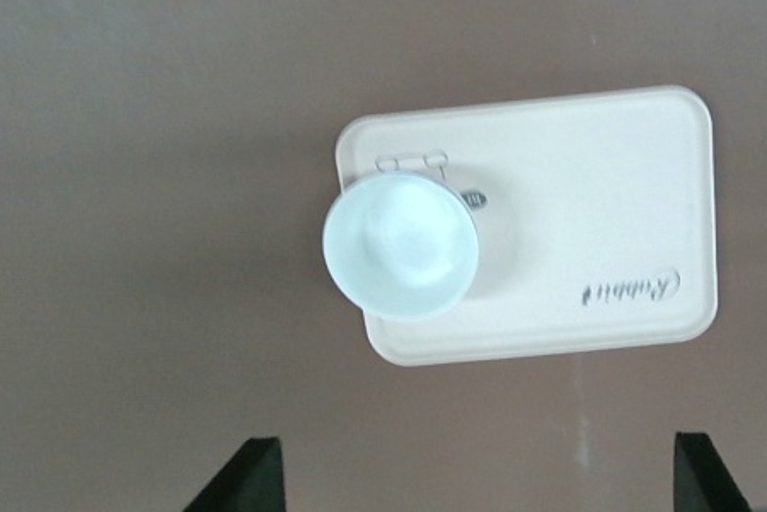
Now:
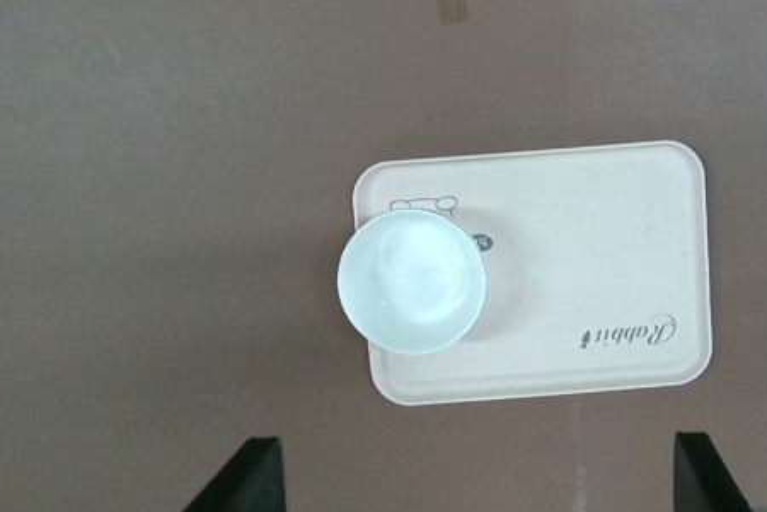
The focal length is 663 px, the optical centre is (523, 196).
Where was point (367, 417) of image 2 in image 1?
[365, 376]
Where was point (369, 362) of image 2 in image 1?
[363, 321]
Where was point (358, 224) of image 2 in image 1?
[343, 184]
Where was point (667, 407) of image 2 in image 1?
[670, 362]
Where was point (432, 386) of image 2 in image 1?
[429, 345]
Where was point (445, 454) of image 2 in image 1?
[446, 410]
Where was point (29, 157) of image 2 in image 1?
out of view
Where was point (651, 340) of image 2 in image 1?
[655, 296]
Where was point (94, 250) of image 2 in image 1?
[72, 216]
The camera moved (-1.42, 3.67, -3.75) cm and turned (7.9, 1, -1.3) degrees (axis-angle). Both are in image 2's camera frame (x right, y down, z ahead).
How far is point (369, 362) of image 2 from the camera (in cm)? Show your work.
In image 1: (363, 321)
Lens distortion: small
With the camera's turn undone = (363, 321) rotated by (-7.9, -1, 1.3) degrees = (341, 416)
Parallax in y = 416 − 362 = 54 px
Pixels from centre = 416 − 196 = 220 px
Depth = (focal length × move down − pixels from centre × move ahead) ÷ parallax = (663 × 3.67 − 220 × (-3.75)) ÷ 54 = (2433.21 − (-825)) ÷ 54 = 3258.21 ÷ 54 = 60.3 cm
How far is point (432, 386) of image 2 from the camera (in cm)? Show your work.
In image 1: (429, 345)
Lens distortion: small
With the camera's turn undone = (429, 345) rotated by (-7.9, -1, 1.3) degrees = (408, 443)
Parallax in y = 443 − 386 = 57 px
Pixels from centre = 443 − 196 = 247 px
Depth = (focal length × move down − pixels from centre × move ahead) ÷ parallax = (663 × 3.67 − 247 × (-3.75)) ÷ 57 = (2433.21 − (-926.25)) ÷ 57 = 3359.46 ÷ 57 = 58.9 cm
